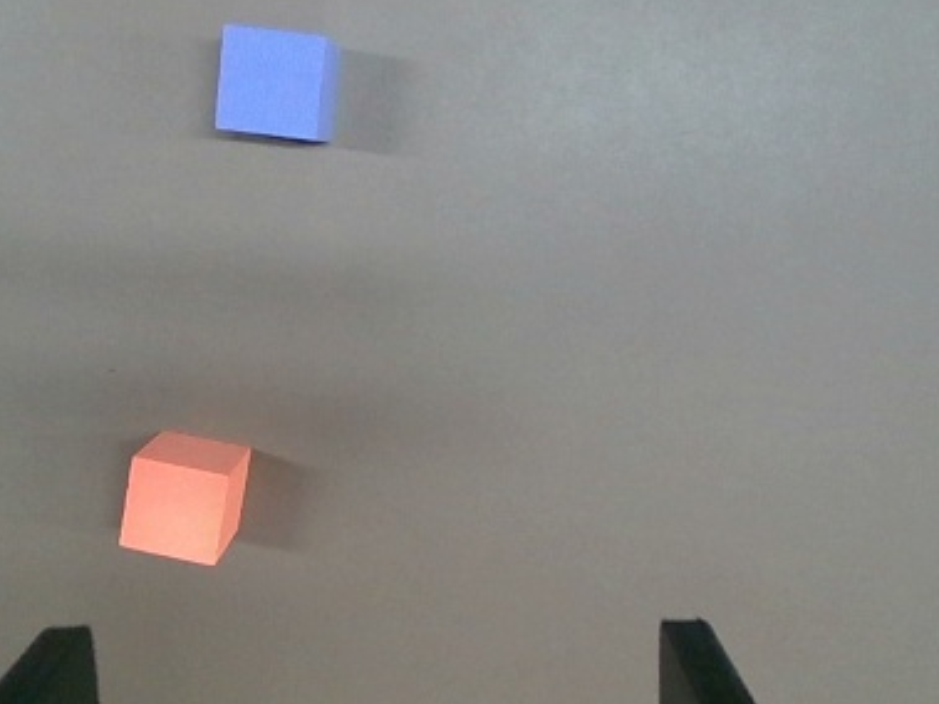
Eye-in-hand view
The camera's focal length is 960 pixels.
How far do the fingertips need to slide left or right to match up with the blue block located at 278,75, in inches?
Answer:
Around 3.1 inches left.
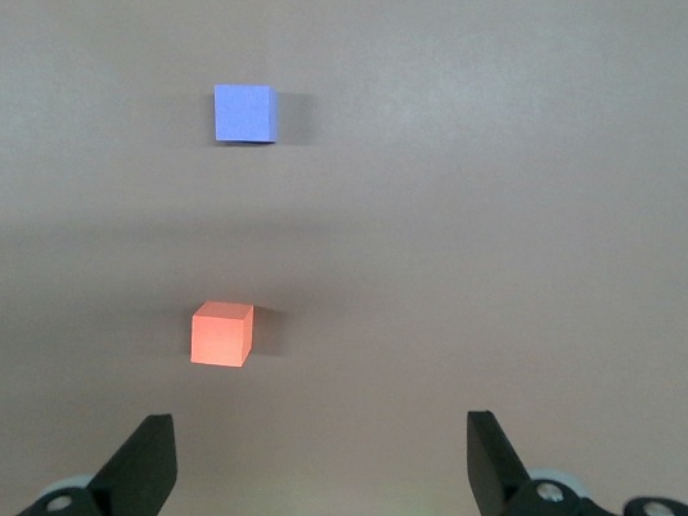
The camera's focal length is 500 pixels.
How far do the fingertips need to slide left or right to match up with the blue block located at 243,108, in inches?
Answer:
Around 4.2 inches left.
